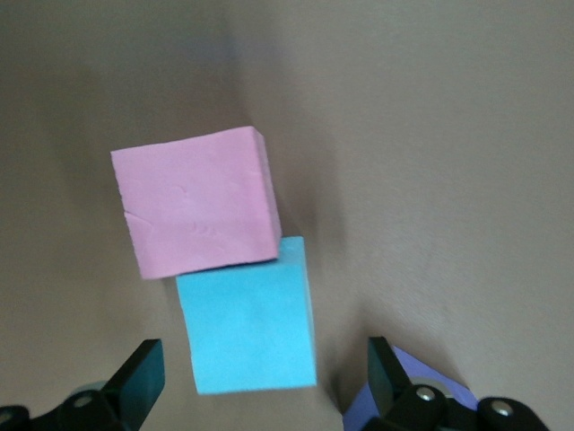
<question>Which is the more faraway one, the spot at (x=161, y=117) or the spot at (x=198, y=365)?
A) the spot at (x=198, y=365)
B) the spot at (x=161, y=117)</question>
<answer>B</answer>
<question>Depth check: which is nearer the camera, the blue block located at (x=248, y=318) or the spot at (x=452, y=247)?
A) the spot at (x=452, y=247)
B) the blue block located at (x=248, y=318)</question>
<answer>B</answer>
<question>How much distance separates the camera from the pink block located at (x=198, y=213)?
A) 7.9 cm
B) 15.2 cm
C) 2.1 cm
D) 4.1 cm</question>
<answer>B</answer>
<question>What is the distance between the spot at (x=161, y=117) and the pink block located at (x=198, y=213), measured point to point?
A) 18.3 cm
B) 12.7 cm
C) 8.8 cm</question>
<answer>C</answer>
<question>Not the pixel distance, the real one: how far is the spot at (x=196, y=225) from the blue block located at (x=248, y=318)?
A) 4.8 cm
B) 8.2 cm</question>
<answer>A</answer>
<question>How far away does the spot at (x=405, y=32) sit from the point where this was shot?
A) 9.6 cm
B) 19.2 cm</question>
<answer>B</answer>
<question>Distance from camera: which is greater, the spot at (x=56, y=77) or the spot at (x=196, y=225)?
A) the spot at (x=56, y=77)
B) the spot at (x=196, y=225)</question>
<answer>A</answer>
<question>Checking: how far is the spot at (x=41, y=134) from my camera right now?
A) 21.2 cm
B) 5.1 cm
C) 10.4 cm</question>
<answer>A</answer>
